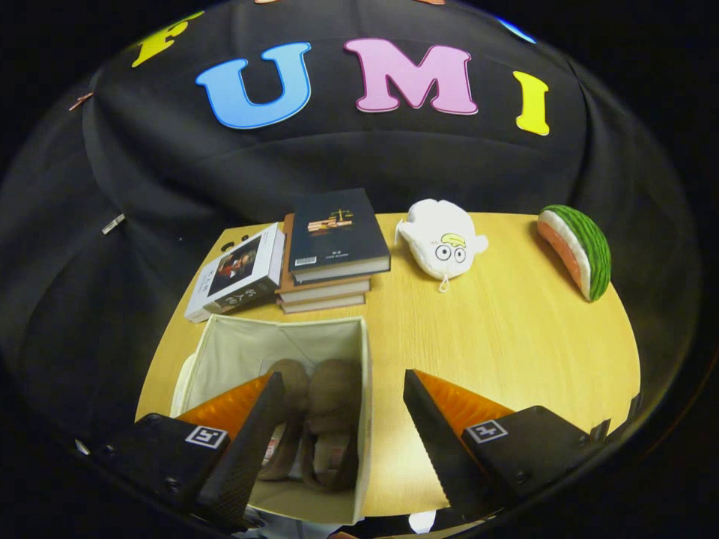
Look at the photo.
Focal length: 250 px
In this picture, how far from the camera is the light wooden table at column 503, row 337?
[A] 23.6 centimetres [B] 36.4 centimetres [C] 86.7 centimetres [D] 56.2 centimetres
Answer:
B
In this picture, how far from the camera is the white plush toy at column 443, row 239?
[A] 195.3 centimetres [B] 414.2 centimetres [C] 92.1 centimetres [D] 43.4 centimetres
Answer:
D
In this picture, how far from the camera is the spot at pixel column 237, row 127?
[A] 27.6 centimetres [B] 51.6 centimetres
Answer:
B
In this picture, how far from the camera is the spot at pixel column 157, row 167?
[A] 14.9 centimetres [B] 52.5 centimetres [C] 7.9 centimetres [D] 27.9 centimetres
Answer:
B
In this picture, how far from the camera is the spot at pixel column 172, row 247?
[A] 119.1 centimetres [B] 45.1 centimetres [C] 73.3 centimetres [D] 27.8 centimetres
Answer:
C
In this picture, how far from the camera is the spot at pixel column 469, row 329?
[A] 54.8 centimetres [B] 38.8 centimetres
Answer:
B
